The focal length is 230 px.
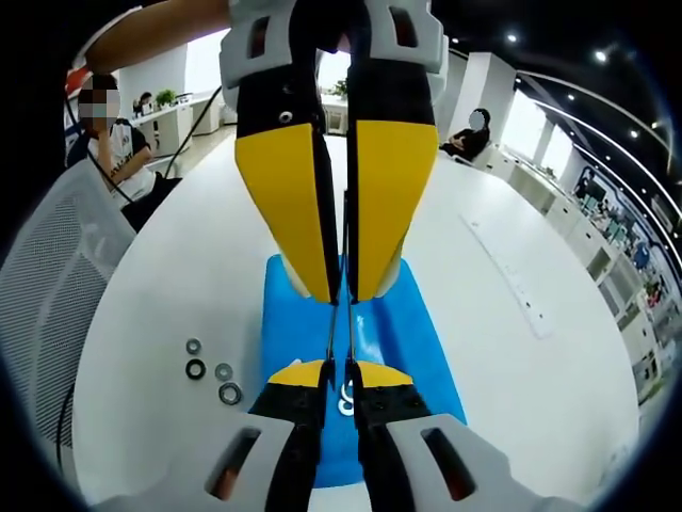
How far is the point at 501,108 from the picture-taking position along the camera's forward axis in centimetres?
259.4

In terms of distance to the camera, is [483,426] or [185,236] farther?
[185,236]

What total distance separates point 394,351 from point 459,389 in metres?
0.078

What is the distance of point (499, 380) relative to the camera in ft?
0.566

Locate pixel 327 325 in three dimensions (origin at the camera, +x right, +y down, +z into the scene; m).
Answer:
(-0.014, 0.058, 0.196)

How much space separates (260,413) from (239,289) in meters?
0.170

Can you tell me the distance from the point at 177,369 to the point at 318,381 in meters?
0.146

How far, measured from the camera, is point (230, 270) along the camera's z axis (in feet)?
0.731

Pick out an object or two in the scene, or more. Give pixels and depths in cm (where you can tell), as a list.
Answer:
- container (410, 332): 17.3 cm
- washer (347, 404)

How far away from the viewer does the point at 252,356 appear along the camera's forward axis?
0.536 ft

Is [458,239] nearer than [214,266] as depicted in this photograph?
No

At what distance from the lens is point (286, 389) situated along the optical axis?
7.4 cm

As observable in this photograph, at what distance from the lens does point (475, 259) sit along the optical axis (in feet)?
1.037

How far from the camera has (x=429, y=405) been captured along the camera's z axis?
0.432 ft

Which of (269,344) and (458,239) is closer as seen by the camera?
(269,344)

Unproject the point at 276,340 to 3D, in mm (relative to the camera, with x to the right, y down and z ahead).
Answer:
(-55, 67, 173)

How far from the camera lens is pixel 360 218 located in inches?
2.06

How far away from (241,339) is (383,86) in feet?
0.643
